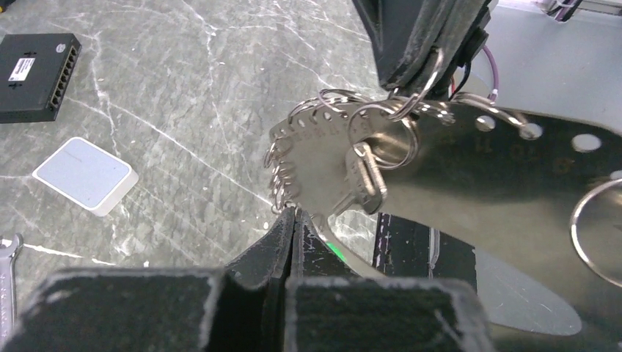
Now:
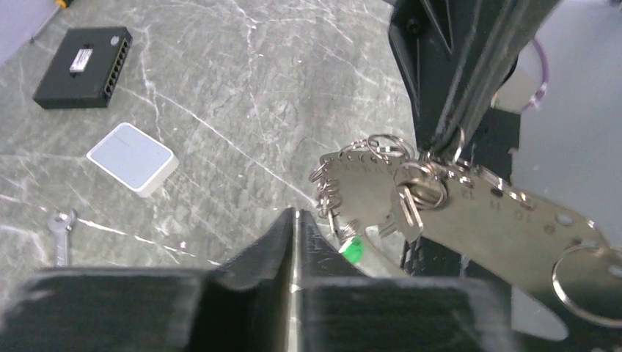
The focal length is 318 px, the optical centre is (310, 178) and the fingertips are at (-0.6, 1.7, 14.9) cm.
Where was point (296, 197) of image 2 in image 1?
[264, 208]
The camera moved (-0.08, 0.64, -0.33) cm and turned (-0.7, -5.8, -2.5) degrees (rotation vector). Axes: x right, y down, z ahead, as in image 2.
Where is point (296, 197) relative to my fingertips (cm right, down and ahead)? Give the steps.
Same point in image 1: (264, 208)
Lens distortion: small
Corrected for the turn = (264, 208) rotated by (0.7, 5.8, 2.5) degrees = (295, 202)
Parallax in y = 202 - 197 = 5 px, too small to triangulate
Depth ≈ 40.6 cm
Right of the camera = (x - centre x) * depth / focal length = (296 - 310) * 40.6 / 318 = -1.8 cm
Down from the camera = (y - centre y) * depth / focal length = (197 - 178) * 40.6 / 318 = 2.4 cm
From the fingertips = (right, down, depth) - fingertips = (-1.8, 2.4, 40.6) - (-0.6, 1.7, 14.9) = (-1.2, 0.7, 25.7) cm
Would the fingertips close on that exact spot? no
